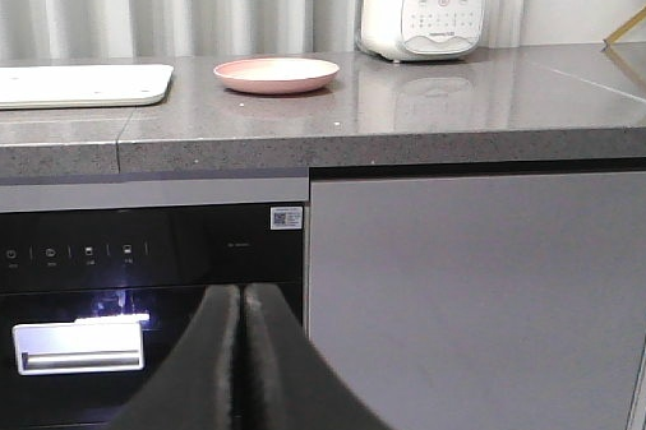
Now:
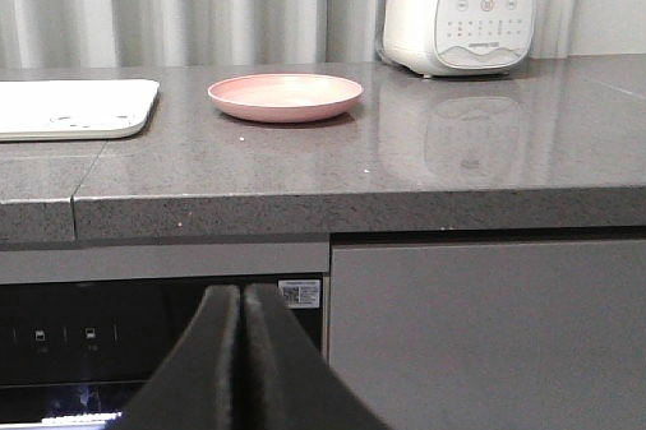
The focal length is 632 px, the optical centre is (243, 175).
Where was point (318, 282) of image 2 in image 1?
[300, 209]
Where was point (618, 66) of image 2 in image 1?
[559, 54]
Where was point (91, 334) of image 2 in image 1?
[127, 250]
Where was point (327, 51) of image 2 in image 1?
[314, 44]
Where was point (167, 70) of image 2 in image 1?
[178, 59]
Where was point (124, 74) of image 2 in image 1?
[141, 61]
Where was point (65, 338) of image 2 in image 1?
[108, 253]
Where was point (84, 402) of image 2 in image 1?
[122, 304]
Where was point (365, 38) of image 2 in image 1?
[346, 33]
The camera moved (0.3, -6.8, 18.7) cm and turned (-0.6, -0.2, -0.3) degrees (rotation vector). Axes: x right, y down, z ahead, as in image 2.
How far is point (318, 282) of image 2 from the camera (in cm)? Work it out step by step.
Match in image 1: (300, 209)
Lens distortion: small
Corrected for the turn = (300, 209) rotated by (0.6, 0.2, 0.3) degrees = (302, 203)
Parallax in y = 203 - 282 = -79 px
Pixels from centre = 203 - 175 = 28 px
Depth = (focal length × move down - pixels from centre × move ahead) / parallax = (632 × (-6.8) - 28 × 18.7) / (-79) = (-4297.6 - 523.6) / (-79) = -4821.2 / (-79) = 61.0 cm
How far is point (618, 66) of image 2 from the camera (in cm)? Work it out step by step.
Match in image 1: (559, 54)
Lens distortion: small
Corrected for the turn = (559, 54) rotated by (0.6, 0.2, 0.3) degrees = (563, 49)
Parallax in x = 563 - 618 = -55 px
Pixels from centre = 563 - 243 = 320 px
Depth = (focal length × move right - pixels from centre × move ahead) / parallax = (632 × 0.3 - 320 × 18.7) / (-55) = (189.6 - 5984) / (-55) = -5794.4 / (-55) = 105.4 cm
